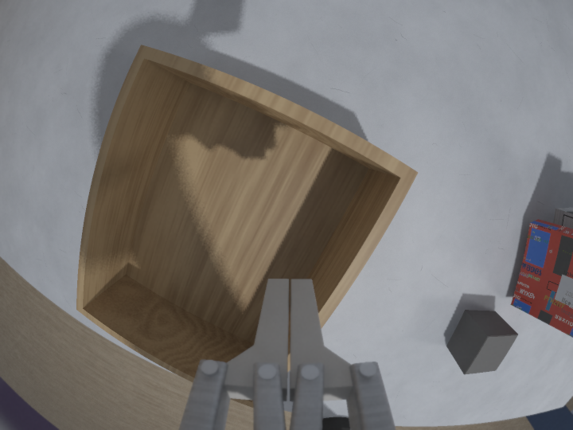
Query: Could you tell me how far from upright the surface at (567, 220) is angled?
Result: ~0°
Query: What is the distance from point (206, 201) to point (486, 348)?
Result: ~27.6 cm
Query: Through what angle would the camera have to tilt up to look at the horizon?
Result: ~76°
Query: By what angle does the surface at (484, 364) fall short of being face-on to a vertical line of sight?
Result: ~0°
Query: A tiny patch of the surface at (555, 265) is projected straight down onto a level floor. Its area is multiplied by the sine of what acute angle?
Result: ~21°
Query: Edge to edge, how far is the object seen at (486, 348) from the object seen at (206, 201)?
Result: ~15.8 cm
